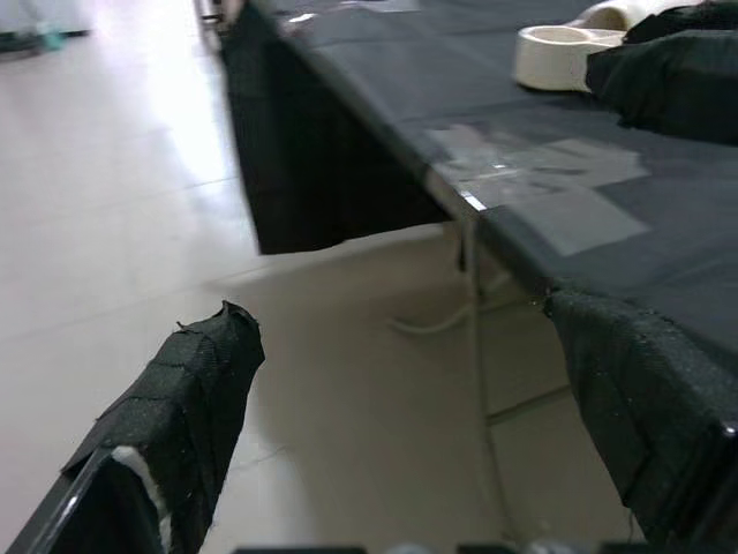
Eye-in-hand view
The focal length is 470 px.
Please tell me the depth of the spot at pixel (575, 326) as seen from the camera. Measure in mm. The camera is 91 millimetres from the spot at pixel (575, 326).
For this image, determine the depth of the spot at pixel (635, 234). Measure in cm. Looks like 24.8 centimetres.
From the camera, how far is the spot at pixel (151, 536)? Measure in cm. I'd estimate 6.3 centimetres.
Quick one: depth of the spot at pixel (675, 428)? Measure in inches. 2.6 inches from the camera.
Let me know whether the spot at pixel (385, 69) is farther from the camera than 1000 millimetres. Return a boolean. false
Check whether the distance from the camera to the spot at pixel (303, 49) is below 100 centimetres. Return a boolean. true
